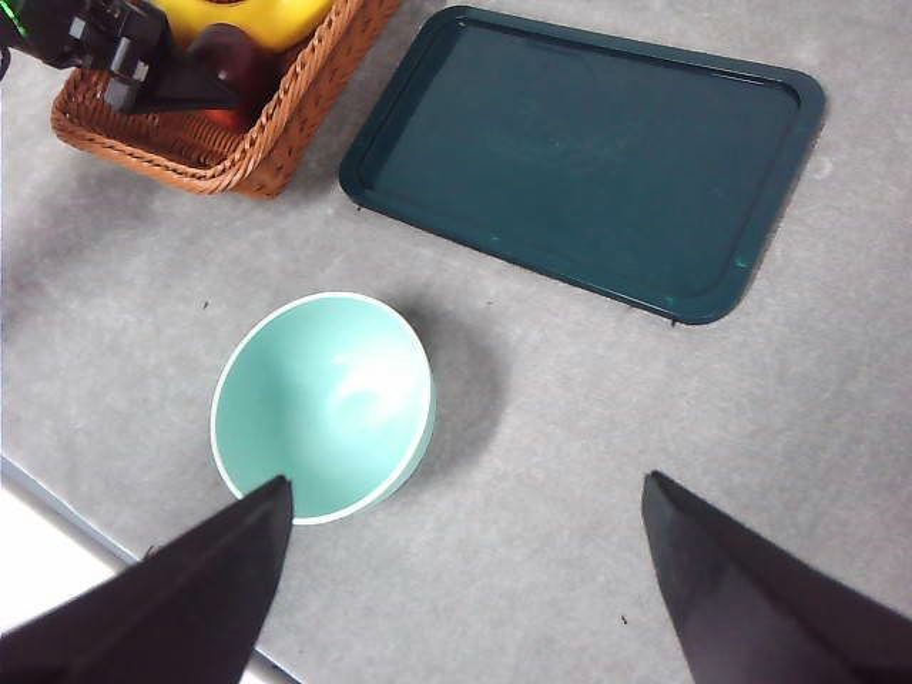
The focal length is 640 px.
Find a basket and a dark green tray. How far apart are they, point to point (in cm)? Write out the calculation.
Basket: at (272, 136), depth ≈ 38.9 cm
Dark green tray: at (584, 158), depth ≈ 38.8 cm
Offset across the image ≈ 18.9 cm
Depth offset = 38.9 - 38.8 = 0.1 cm
Total distance = sqrt(offset across the image^2 + depth offset^2) = sqrt(18.9^2 + 0.1^2) = 18.9 cm
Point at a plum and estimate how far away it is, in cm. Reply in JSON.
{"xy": [235, 59], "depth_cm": 42.9}
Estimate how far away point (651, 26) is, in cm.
41.1
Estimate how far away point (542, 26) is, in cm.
42.7
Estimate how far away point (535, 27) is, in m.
0.428
